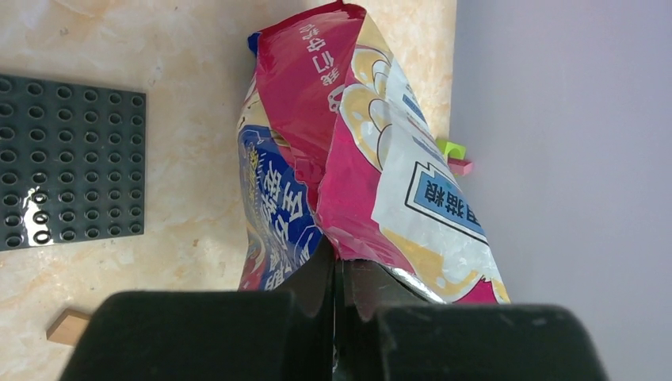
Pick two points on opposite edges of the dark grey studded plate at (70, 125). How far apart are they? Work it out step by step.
Actual span ≈ 12.6 cm
Edges: (72, 84), (72, 241)
Span in pixels = 241 - 84 = 157 px
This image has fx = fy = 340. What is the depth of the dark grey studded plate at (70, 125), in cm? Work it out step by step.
Distance from the camera = focal length × actual span / span in pixels = 340 × 12.6 / 157 = 27.3 cm
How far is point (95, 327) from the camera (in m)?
0.032
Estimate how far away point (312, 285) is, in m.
0.087
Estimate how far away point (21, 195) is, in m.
0.252
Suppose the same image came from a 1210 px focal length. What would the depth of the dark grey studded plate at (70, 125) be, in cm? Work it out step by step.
Distance from the camera = focal length × actual span / span in pixels = 1210 × 12.6 / 157 = 97.1 cm
